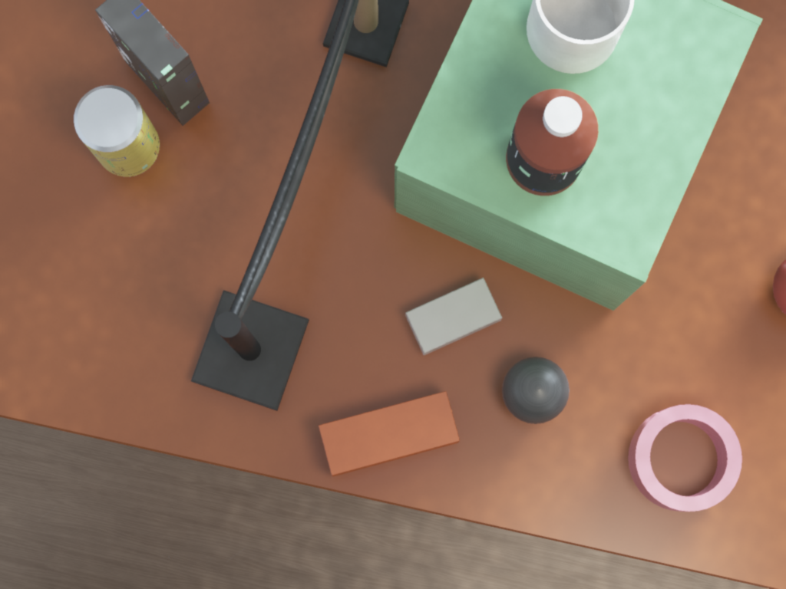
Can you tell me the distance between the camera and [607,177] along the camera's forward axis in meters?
1.44

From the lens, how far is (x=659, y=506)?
62.84 inches

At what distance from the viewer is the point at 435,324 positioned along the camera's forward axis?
5.232 feet

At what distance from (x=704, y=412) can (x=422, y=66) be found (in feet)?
1.50

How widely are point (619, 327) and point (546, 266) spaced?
12.0 centimetres

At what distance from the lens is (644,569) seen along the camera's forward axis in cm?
238.3

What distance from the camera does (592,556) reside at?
2.39m

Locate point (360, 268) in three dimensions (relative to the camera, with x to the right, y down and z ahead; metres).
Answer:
(-0.033, -0.027, 1.629)

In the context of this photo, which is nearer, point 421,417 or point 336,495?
point 421,417

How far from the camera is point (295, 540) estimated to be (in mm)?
2388

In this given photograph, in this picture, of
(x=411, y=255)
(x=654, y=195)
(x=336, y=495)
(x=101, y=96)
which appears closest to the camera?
(x=654, y=195)

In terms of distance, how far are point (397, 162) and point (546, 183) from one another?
0.467 ft

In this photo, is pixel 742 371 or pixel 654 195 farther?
pixel 742 371

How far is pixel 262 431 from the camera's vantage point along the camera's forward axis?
1.61 m

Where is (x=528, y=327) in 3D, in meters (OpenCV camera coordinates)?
(0.138, 0.034, 1.621)

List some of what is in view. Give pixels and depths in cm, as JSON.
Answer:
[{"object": "bottle", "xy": [551, 142], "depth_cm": 130.1}]

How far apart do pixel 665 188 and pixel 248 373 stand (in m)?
0.46

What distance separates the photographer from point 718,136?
1649mm
